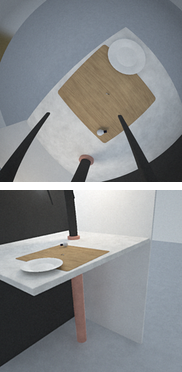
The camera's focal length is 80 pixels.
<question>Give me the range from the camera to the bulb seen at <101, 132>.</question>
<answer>32.8 centimetres</answer>
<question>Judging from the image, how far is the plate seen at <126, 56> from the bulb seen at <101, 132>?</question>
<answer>34.9 centimetres</answer>
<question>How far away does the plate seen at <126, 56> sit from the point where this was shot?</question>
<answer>31.8 centimetres</answer>
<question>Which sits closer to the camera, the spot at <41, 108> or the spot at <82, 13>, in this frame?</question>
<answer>the spot at <41, 108></answer>
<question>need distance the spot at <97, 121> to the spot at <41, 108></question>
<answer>33.3 centimetres</answer>
